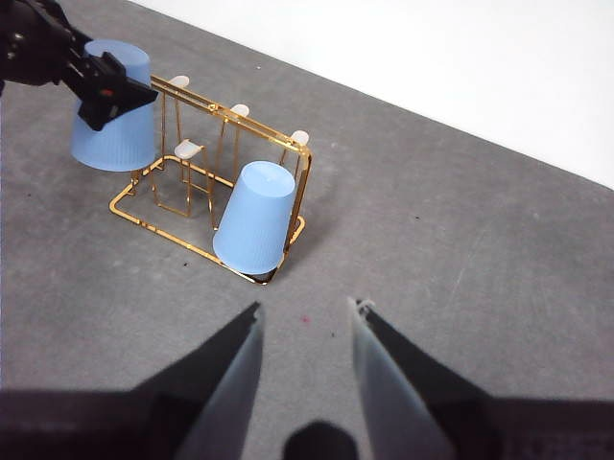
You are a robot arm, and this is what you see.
Weighing pixel [235, 291] against pixel [241, 189] for camera distance, the nearer is pixel [241, 189].
The camera's distance to pixel [30, 321] comes out to 43 cm.
Measured in 3D, the distance from pixel [35, 239] to pixel [235, 291] is 23 cm.
Comparing how far pixel [375, 205] and pixel [63, 49] are from the camera, the farther is pixel [375, 205].
